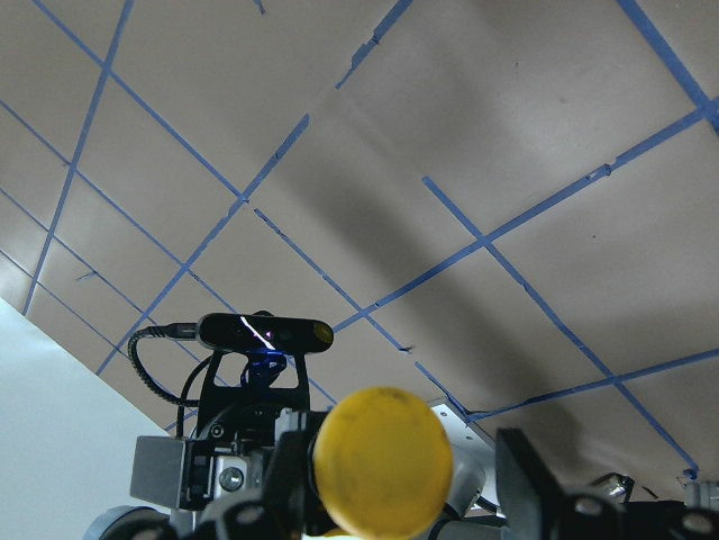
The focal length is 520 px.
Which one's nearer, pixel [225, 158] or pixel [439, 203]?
Pixel [439, 203].

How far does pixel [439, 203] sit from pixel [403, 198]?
44 mm.

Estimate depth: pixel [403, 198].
610 mm.

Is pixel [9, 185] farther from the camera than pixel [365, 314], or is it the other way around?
Pixel [9, 185].

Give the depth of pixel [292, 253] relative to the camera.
751 mm.

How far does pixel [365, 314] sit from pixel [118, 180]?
444 mm.

